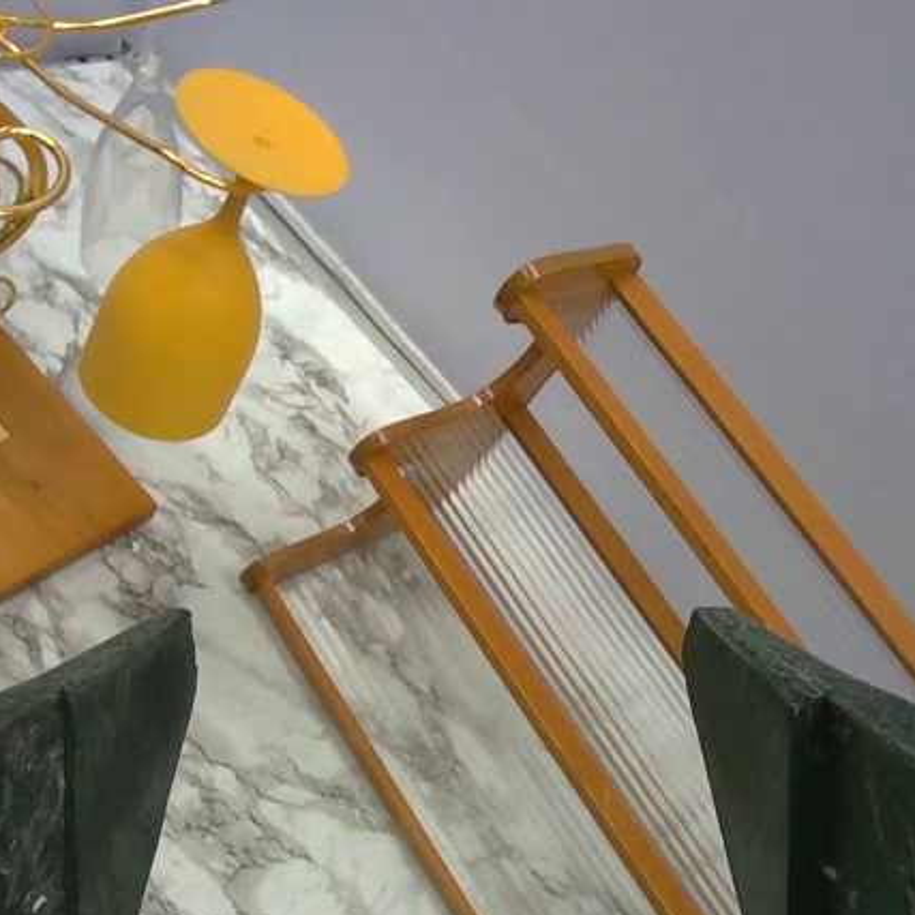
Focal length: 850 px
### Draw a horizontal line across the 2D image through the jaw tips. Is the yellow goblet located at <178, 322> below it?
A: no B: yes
A: no

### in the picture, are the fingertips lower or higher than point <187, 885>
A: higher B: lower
A: higher

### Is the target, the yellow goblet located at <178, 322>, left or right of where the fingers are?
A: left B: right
A: left

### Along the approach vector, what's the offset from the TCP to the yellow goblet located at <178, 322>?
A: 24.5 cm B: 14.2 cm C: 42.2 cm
A: 24.5 cm

